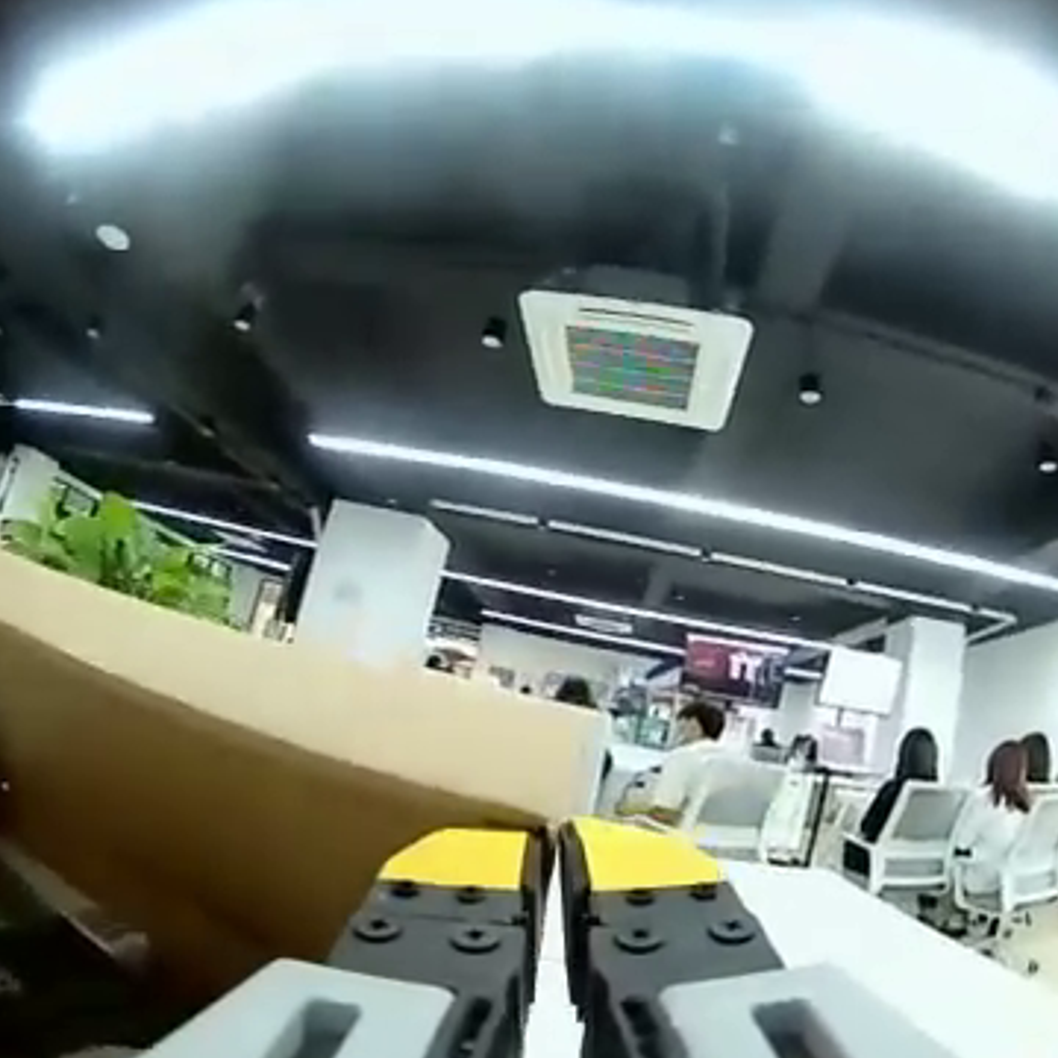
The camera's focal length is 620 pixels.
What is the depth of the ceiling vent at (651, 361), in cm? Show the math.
Real span ≈ 95.9 cm
Opposite edges: (526, 342), (738, 375)
Span in pixels = √((738 - 526)² + (375 - 342)²) = 215 px
Distance from the camera = focal length × real span / span in pixels = 620 × 95.9 / 215 = 276.5 cm
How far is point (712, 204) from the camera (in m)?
1.976
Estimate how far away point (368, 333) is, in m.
3.115
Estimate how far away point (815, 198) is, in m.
1.818
